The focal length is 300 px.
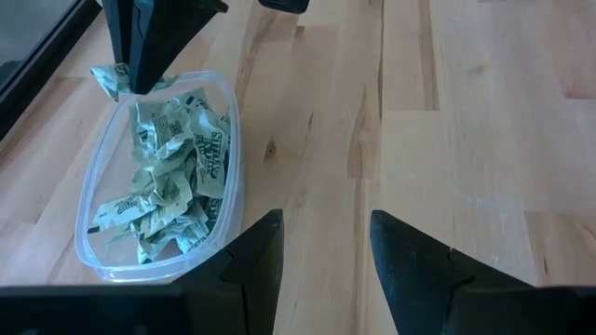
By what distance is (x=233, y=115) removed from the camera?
0.649 ft

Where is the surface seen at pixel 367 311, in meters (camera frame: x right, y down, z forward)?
(0.038, 0.081, 0.172)

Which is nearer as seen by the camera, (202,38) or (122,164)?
(122,164)

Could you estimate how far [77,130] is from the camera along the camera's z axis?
0.282 meters

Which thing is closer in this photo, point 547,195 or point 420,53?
point 547,195

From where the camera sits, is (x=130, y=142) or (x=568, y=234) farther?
(x=130, y=142)

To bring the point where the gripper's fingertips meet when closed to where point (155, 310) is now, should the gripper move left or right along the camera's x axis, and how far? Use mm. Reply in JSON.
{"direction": "left", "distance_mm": 27}

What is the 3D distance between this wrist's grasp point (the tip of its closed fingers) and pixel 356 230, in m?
0.092

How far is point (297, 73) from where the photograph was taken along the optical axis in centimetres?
27.6

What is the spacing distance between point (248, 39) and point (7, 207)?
26.0 cm

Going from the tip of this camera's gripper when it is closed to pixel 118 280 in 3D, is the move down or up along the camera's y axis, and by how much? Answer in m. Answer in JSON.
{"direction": "down", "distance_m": 0.040}

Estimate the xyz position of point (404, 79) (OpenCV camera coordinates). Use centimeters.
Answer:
(8.7, -7.6, 25.3)

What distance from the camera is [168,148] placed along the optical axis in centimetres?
18.1

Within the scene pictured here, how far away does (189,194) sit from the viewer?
18.0 centimetres

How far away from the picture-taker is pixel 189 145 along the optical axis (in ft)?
0.623

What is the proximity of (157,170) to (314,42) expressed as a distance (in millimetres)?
196

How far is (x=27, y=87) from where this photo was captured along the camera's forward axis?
31.5 cm

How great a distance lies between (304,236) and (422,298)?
0.433 feet

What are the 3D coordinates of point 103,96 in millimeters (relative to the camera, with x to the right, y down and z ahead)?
(-199, -75, 302)

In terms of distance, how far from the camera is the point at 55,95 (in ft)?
1.030

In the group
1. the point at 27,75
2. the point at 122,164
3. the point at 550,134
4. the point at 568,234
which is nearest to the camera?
the point at 568,234

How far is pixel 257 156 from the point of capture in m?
0.237

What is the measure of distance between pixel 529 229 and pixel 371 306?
107 mm

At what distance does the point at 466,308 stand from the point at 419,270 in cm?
1.6

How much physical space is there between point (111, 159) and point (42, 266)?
3.66 inches

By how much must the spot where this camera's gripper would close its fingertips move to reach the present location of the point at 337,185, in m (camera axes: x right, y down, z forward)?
(0.016, -0.008, 0.104)

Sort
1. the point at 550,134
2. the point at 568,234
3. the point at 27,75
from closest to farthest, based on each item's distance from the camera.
1. the point at 568,234
2. the point at 550,134
3. the point at 27,75
